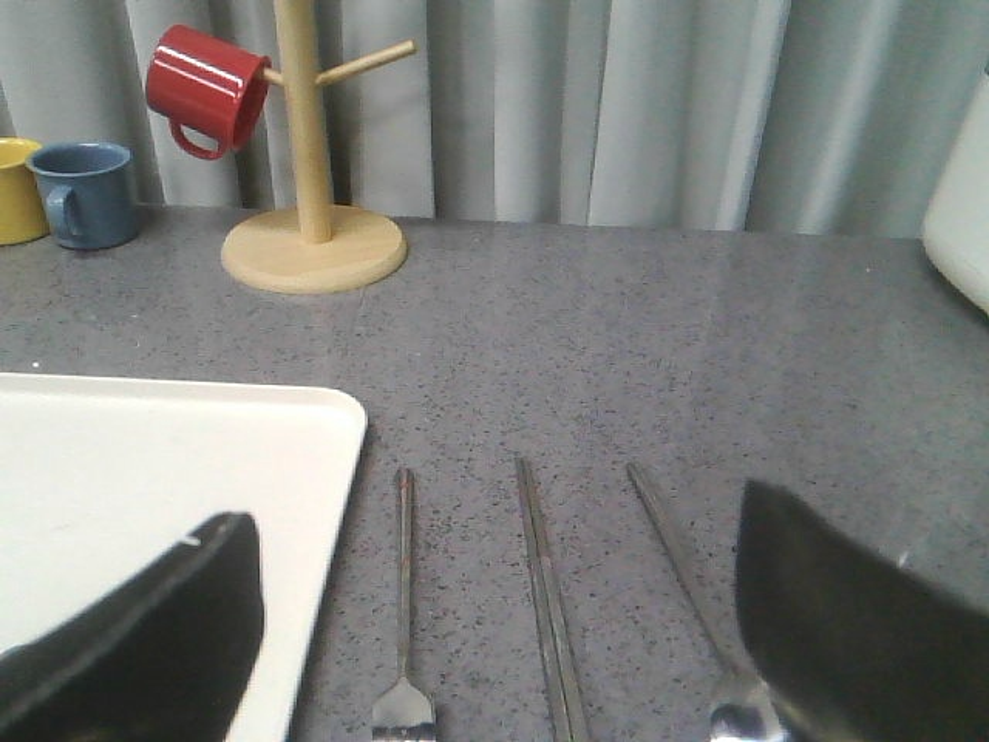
Q: Depth of the tray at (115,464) from the viewer?
(1) 82.2cm
(2) 41.6cm
(3) 21.0cm
A: (2) 41.6cm
Q: What lateral offset do the fingertips have to make up to be aligned with the tray?
(1) left 20.8cm
(2) right 20.8cm
A: (1) left 20.8cm
Q: How do I get my jaws over to the fork at (404,718)? Need all three directions.
(1) left 3.8cm; up 16.8cm; forward 13.3cm
(2) right 3.8cm; up 16.8cm; forward 13.3cm
(3) left 3.8cm; down 16.8cm; forward 13.3cm
(4) right 3.8cm; down 16.8cm; forward 13.3cm
A: (3) left 3.8cm; down 16.8cm; forward 13.3cm
